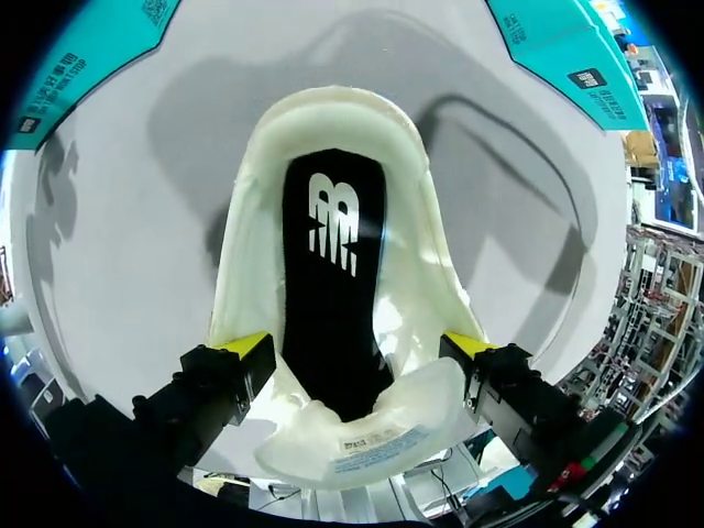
depth check: pixel 448,330 vs pixel 450,208, which is farther
Answer:
Pixel 450,208.
Depth to pixel 187,287, please.
Answer:
Approx. 15.7 cm.
How far off is pixel 448,220 from whoever took this picture?
Answer:
Approx. 18.9 cm.
Depth to pixel 422,86, please.
Answer:
Approx. 15.8 cm.
